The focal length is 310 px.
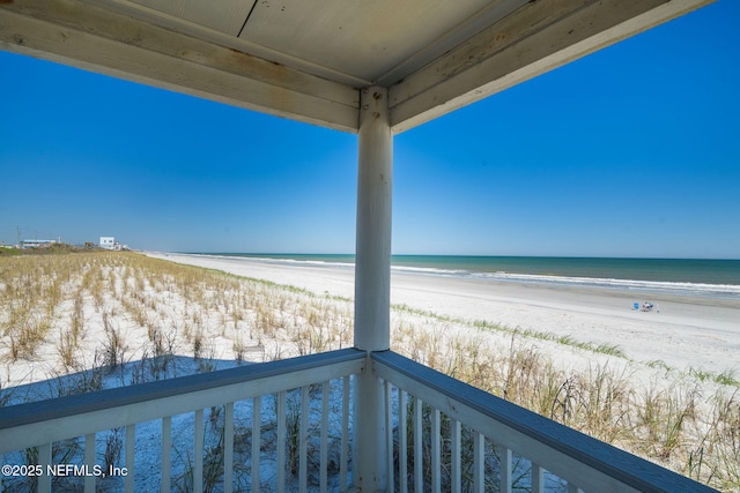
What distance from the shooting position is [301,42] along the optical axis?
1.24m

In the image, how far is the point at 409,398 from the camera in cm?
245

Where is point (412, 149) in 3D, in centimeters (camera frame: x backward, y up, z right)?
(-1237, 392, 170)

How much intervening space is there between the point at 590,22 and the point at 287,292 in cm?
726

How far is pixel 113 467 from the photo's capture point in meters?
1.64

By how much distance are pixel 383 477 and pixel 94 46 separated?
86.8 inches

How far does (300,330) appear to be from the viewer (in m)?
3.98

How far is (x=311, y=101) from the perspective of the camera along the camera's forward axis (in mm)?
1504

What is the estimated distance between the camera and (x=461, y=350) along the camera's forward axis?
3.36 metres

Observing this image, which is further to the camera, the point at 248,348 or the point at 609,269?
the point at 609,269

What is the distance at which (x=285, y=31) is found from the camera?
1.18 meters

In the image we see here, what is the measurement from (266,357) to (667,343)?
556 centimetres

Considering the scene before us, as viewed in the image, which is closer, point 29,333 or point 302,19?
point 302,19

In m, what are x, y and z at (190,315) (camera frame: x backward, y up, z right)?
(-4.29, -0.97, -2.51)

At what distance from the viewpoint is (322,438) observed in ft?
4.83

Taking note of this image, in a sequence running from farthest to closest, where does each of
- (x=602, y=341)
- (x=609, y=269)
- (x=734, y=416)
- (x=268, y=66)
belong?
(x=609, y=269)
(x=602, y=341)
(x=734, y=416)
(x=268, y=66)

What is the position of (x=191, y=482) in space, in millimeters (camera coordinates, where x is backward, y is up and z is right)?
(-1582, -1216, -921)

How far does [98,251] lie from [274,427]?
7169 mm

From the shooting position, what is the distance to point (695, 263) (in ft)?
104

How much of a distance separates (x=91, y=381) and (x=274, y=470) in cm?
157

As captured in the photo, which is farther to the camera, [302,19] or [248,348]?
[248,348]

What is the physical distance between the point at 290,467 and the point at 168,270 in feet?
31.9

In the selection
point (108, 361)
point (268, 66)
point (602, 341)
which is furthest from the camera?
point (602, 341)
